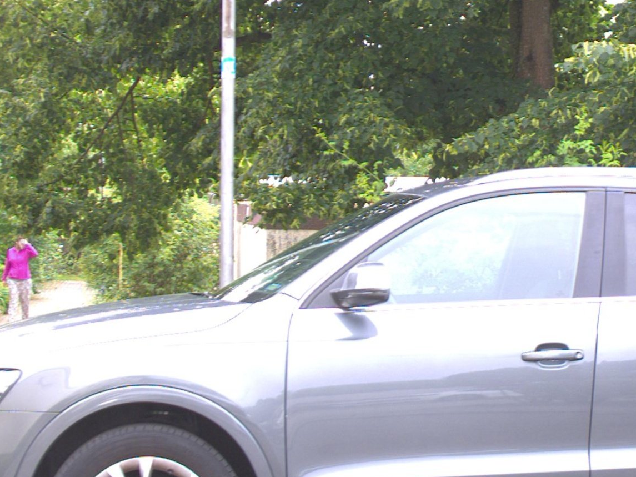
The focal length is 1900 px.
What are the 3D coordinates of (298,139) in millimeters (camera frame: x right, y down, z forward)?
(-129, -625, 12118)

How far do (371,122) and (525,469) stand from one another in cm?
560

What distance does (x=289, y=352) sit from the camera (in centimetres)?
639

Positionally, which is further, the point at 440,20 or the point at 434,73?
the point at 434,73

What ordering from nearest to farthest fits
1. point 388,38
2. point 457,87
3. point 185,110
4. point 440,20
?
point 440,20, point 388,38, point 457,87, point 185,110

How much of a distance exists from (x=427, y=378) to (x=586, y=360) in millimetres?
550

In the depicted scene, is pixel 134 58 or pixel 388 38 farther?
pixel 134 58

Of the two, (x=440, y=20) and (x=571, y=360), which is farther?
(x=440, y=20)

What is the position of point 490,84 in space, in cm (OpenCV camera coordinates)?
(134, -119, 1474)

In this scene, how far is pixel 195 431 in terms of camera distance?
6.55 metres

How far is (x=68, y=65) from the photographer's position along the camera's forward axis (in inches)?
563

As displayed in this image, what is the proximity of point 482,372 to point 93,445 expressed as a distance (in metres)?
1.37

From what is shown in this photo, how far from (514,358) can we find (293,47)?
6395mm

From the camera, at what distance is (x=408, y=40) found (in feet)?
40.1

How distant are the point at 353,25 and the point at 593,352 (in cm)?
626

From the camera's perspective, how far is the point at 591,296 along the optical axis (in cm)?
651

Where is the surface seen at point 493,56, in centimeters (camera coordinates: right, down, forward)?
(124, -128, 1340)

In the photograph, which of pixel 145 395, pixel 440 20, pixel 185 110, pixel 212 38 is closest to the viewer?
pixel 145 395

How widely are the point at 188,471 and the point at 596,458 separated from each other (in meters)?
1.37

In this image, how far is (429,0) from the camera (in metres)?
12.2

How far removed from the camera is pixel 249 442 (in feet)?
20.6

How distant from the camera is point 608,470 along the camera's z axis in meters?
6.43

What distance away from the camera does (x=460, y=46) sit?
479 inches
